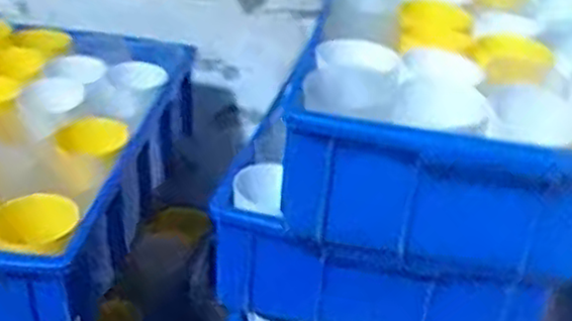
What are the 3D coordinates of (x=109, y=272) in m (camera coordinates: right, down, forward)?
(-0.153, 0.097, 0.657)

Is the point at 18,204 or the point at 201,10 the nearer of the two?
the point at 18,204

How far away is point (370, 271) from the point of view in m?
0.556

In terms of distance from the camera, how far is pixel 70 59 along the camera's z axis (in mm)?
804

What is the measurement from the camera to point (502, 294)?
1.804 ft

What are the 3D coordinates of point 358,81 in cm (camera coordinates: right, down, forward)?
(5.2, -5.7, 53.8)

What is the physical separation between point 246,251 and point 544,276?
0.225m

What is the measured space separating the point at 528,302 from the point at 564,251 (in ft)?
0.181

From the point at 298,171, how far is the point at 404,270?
11.1cm

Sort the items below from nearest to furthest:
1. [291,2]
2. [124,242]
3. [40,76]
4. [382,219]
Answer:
[382,219], [124,242], [40,76], [291,2]

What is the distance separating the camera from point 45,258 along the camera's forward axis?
52.8 cm

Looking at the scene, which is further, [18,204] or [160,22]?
[160,22]

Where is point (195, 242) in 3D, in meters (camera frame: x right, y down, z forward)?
(-0.111, 0.101, 0.924)

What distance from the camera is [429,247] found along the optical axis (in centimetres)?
52.9

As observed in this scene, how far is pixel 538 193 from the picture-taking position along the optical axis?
0.496m

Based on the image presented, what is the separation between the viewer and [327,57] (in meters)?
0.580

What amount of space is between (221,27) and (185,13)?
0.049 meters

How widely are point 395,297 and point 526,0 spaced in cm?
36.3

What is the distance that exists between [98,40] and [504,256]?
51.8 centimetres

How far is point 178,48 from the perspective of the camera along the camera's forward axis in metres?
0.841

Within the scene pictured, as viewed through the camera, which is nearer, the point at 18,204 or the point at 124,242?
the point at 18,204

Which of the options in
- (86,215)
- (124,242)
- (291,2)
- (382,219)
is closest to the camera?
(382,219)

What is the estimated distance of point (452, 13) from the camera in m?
0.666
